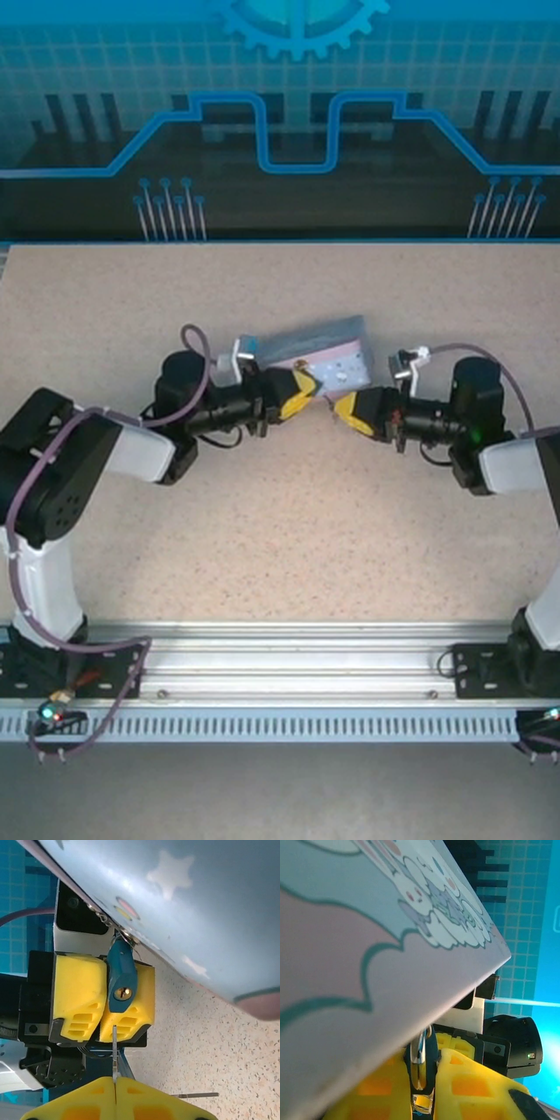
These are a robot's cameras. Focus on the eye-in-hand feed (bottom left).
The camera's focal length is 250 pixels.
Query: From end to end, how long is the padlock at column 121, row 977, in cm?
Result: 3.6 cm
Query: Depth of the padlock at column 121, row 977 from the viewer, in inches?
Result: 4.2 in
